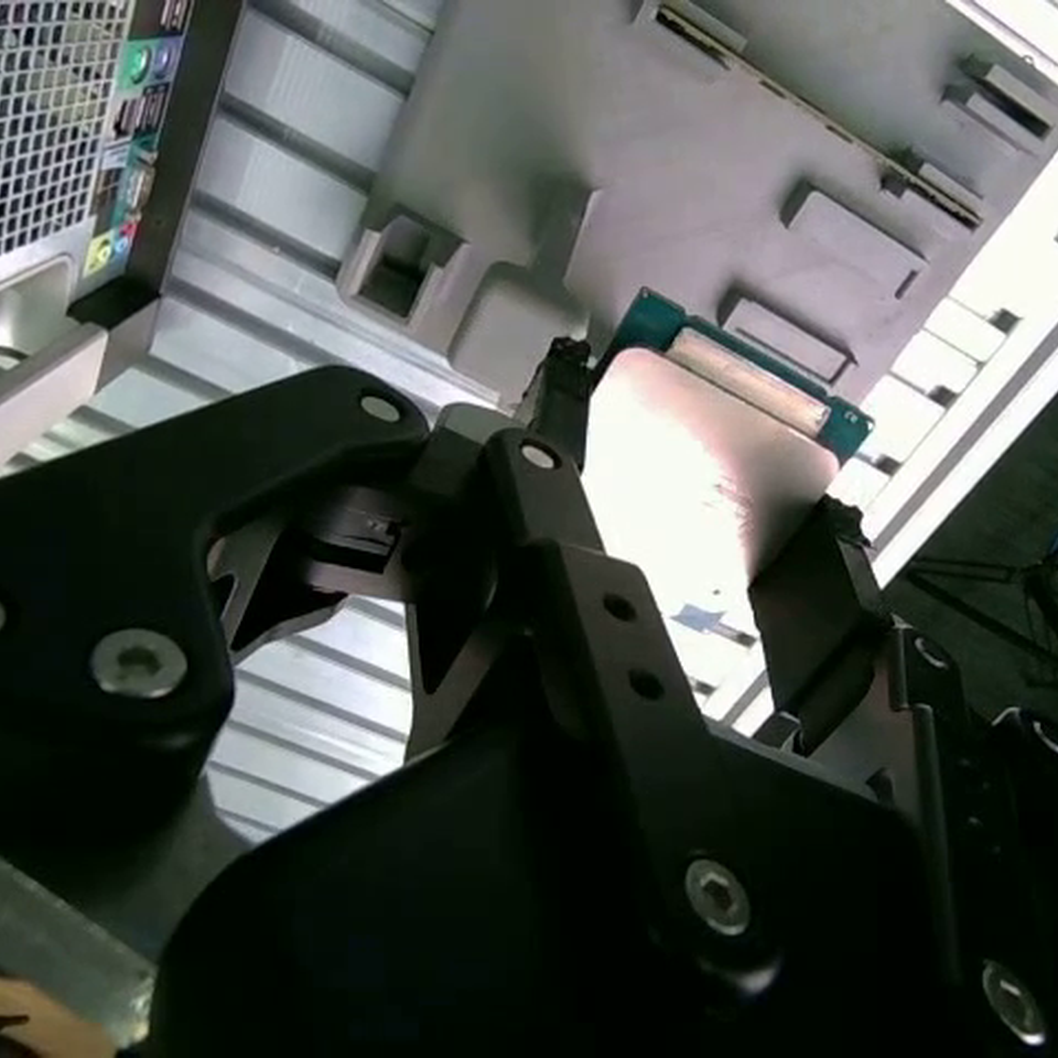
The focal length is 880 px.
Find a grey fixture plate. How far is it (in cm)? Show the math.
Location: (545, 98)
Edges: (371, 199), (1019, 199)
Apparent size = 1019 - 371 = 648 px
Real size ~ 24.9 cm
Distance from the camera = focal length * real size / apparent size = 880 * 24.9 / 648 = 33.8 cm
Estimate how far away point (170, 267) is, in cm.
34.5
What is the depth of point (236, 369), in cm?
38.3
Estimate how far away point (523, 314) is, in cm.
21.8
